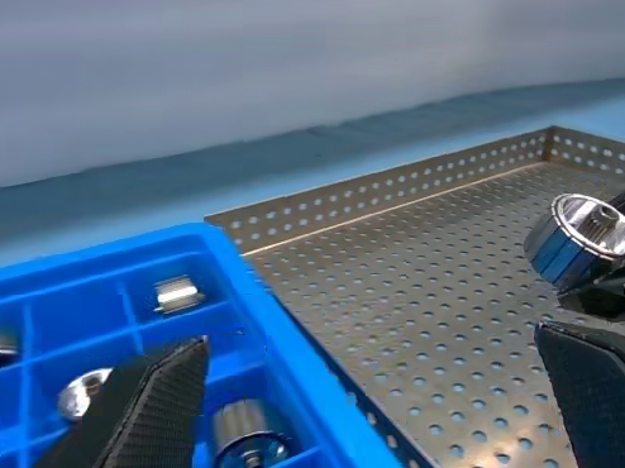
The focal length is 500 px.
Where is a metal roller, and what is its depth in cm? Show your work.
Position in the image: (576, 242)
Edges: (534, 268), (615, 209)
Span in the image = sqrt((615 - 534)^2 + (268 - 209)^2) = 100 px
Physical span: about 3.3 cm
Distance = focal length * physical span / span in the image = 500 * 3.3 / 100 = 16.5 cm
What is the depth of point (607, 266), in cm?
15.7
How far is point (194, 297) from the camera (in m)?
0.287
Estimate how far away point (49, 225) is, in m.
0.438
